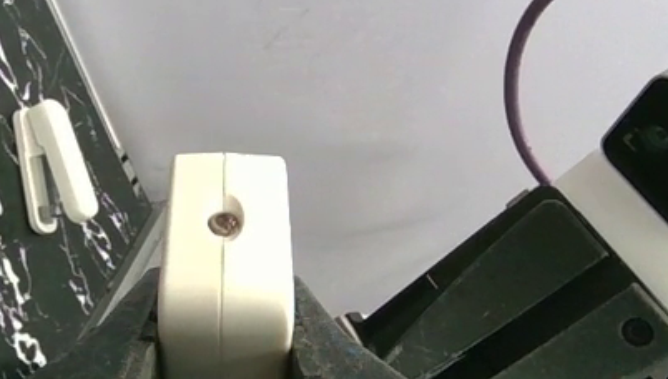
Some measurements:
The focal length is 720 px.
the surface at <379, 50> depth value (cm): 75
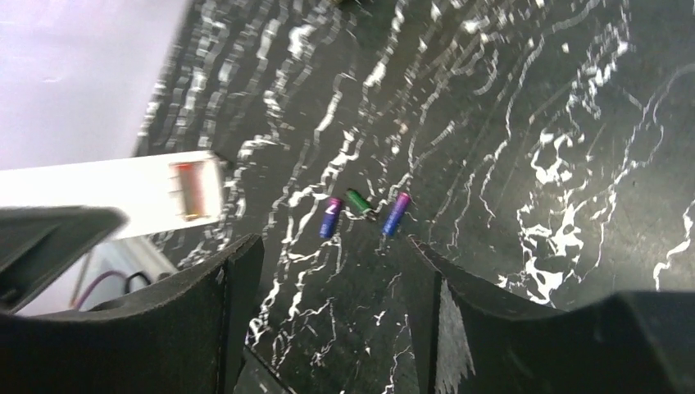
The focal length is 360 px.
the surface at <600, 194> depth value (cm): 26
